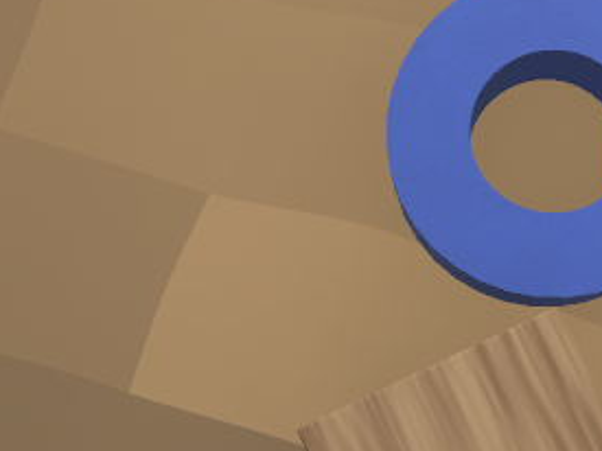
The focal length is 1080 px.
Distance of the spot at [441, 296] from the lens? Answer: The camera sees the spot at [441, 296] at a depth of 0.222 meters.
So how far away from us is the spot at [526, 331] in this picture? Answer: Looking through the camera, the spot at [526, 331] is about 0.172 meters away.
Q: distance between the spot at [526, 331] and the spot at [71, 182]? Answer: Going straight from the spot at [526, 331] to the spot at [71, 182] covers 0.111 meters.
Which one's further back, the spot at [484, 82] or the spot at [491, 421]? Answer: Of the pair the spot at [484, 82] and the spot at [491, 421], the one farther out is the spot at [484, 82].
is the spot at [445, 430] nearer to camera compared to the spot at [71, 182]
Reply YES or NO. Answer: YES
Estimate, in the real 3D scene, the distance from the spot at [441, 296] to the spot at [491, 421]. Answer: In the real scene, the spot at [441, 296] and the spot at [491, 421] are separated by 0.054 meters, point to point.
how far is it the spot at [445, 430] to the spot at [484, 82] Answer: distance from the spot at [445, 430] to the spot at [484, 82] is roughly 0.072 meters
